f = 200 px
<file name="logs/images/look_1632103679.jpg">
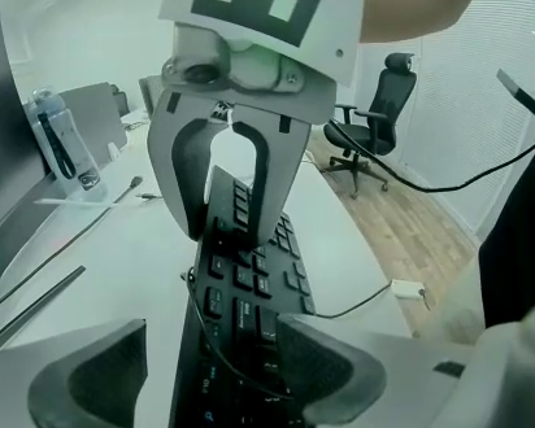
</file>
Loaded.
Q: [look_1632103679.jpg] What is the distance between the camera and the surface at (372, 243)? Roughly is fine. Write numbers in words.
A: One hundred forty centimetres.
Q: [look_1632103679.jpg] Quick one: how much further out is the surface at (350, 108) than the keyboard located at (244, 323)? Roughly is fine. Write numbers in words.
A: One hundred eighty-five centimetres.
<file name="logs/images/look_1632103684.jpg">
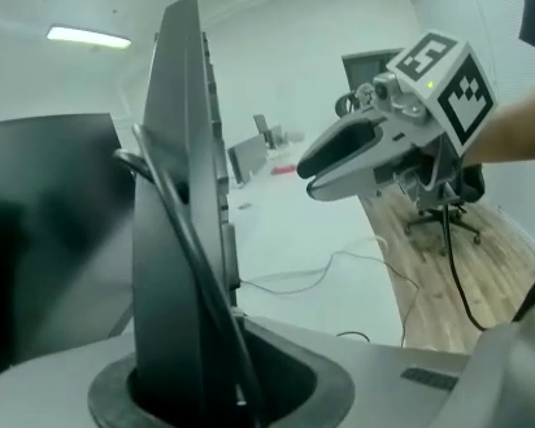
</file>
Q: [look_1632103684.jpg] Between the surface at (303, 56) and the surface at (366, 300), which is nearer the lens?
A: The surface at (366, 300).
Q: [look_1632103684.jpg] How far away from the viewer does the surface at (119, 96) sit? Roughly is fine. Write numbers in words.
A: Two hundred seventy-six centimetres.
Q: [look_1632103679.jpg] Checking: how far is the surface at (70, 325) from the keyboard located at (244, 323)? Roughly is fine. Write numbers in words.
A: Twenty-one centimetres.
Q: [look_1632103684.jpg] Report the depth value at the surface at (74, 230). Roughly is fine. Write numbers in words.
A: Nineteen centimetres.
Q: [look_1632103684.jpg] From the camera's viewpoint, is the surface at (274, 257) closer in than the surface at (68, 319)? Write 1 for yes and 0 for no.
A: 0
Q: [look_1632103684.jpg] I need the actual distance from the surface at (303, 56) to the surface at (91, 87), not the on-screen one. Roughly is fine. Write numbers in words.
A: Three hundred fifty-five centimetres.
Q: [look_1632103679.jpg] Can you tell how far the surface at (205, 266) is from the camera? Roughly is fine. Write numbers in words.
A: Twelve centimetres.
